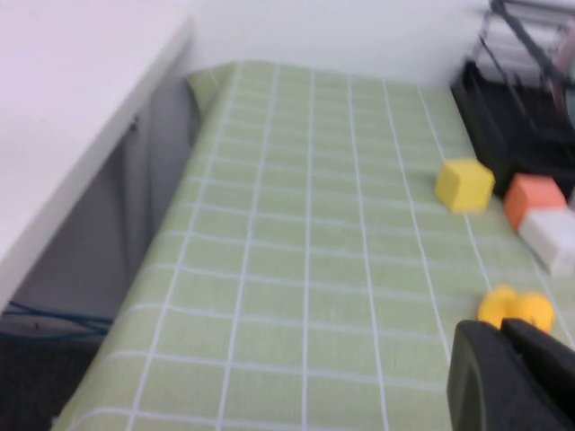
Tell me the distance from the viewpoint to the yellow duck near (517, 309). I need it in m. Return JSON. -> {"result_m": 0.364}
Is it the case that pixel (490, 162) is closer to the camera than pixel (197, 346)? Return JSON. -> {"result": false}
Which object has the greater depth, pixel (137, 63) or pixel (440, 215)? Return JSON. -> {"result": "pixel (137, 63)"}
Out of pixel (336, 352) and pixel (548, 339), which is closer in? Return JSON. -> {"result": "pixel (548, 339)"}
Please give distance of the yellow duck near (517, 309) from pixel (548, 339). I need it in m. Return JSON. -> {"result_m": 0.286}
Check: pixel (560, 370) nearer than 0.19 m to camera? Return JSON. -> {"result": true}
